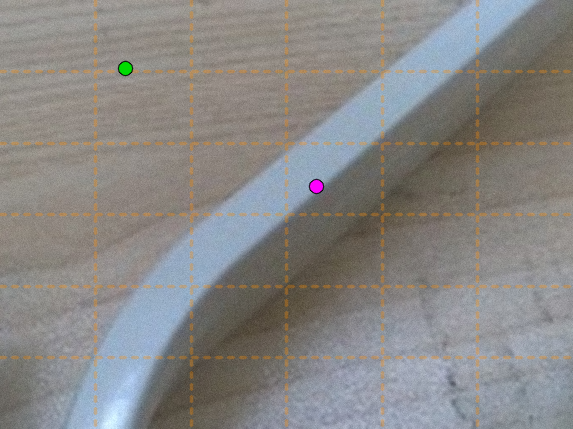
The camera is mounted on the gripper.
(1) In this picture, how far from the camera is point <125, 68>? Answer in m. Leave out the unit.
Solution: 0.127
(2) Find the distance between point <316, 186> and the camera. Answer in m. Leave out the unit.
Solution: 0.085
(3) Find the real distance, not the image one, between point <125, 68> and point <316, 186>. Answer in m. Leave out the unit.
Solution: 0.057
